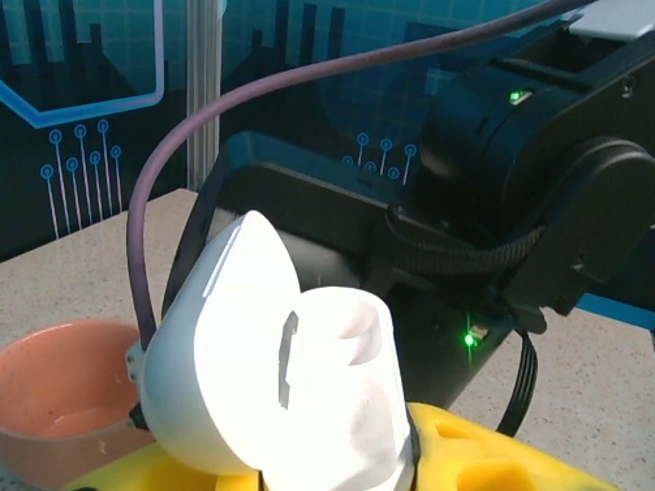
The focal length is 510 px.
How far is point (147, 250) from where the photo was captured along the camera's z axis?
25.15 inches

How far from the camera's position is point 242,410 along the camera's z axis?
6.4 centimetres

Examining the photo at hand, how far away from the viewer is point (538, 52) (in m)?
0.18

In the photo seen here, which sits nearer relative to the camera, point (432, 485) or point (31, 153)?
point (432, 485)

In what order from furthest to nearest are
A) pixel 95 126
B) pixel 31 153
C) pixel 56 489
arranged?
1. pixel 95 126
2. pixel 31 153
3. pixel 56 489

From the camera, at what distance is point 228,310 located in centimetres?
7.2

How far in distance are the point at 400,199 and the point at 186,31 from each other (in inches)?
27.77

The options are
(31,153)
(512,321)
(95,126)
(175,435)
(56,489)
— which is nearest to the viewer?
(175,435)

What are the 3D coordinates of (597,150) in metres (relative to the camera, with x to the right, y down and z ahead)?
(0.074, -0.026, 0.138)

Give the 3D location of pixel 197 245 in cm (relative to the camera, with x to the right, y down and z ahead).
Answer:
(-3.8, 0.0, 15.0)

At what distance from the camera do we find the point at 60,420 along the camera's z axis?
14.85 inches

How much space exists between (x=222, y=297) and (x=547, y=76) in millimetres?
134

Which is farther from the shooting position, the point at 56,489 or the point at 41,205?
the point at 41,205

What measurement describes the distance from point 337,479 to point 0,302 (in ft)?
1.82

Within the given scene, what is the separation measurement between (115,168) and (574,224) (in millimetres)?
685

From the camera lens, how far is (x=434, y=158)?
0.629ft

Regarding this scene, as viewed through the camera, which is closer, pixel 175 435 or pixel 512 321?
pixel 175 435

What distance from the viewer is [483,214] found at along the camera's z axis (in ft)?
0.53

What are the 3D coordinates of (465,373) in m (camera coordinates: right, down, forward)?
(0.050, 0.047, 0.184)

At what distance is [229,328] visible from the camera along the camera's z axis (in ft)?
0.23

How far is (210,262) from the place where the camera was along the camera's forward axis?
80mm

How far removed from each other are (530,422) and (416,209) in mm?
354

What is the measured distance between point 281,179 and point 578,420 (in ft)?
1.40
